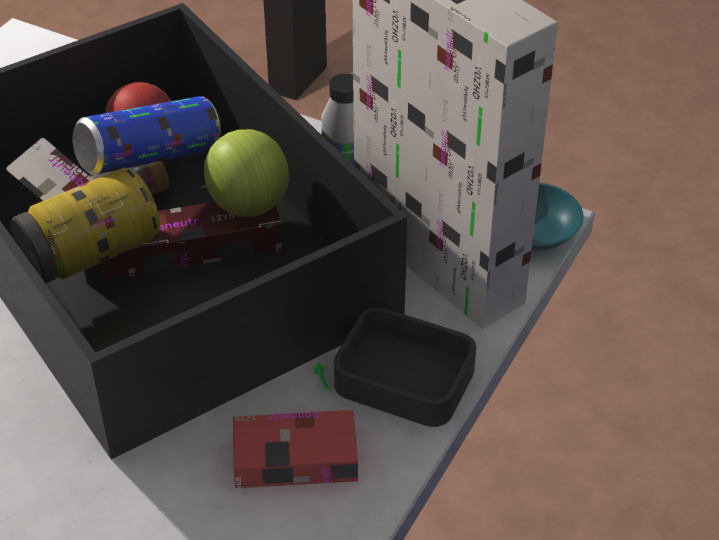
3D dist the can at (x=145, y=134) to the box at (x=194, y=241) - 11 centimetres
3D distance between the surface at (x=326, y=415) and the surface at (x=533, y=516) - 110 centimetres
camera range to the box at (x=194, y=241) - 127 centimetres
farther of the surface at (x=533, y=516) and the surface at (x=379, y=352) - The surface at (x=533, y=516)
